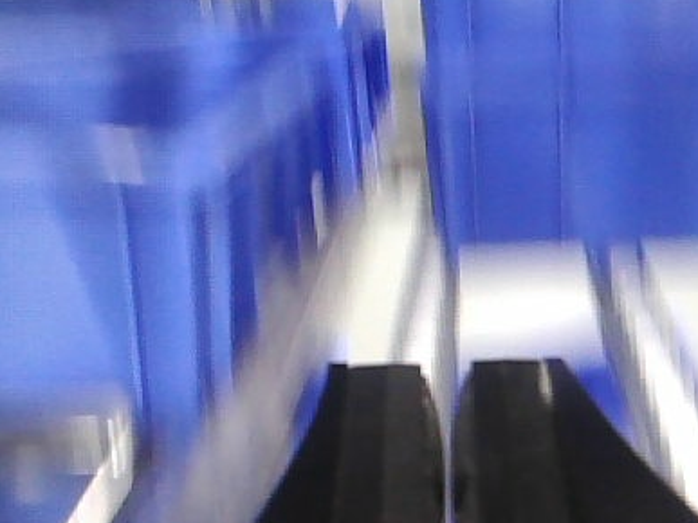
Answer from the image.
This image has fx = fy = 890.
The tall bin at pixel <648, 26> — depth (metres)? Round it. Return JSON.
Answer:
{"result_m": 0.61}
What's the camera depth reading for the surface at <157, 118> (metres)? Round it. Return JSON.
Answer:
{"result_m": 0.80}
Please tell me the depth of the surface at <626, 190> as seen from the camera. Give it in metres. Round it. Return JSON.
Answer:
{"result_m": 0.66}
